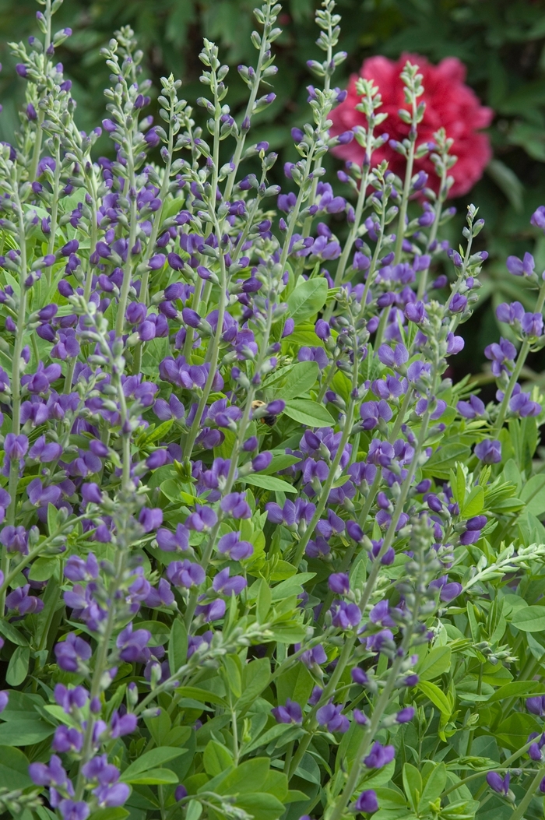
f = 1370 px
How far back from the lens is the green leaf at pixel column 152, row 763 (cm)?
89.6 centimetres
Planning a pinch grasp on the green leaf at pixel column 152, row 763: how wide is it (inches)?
0.8 inches
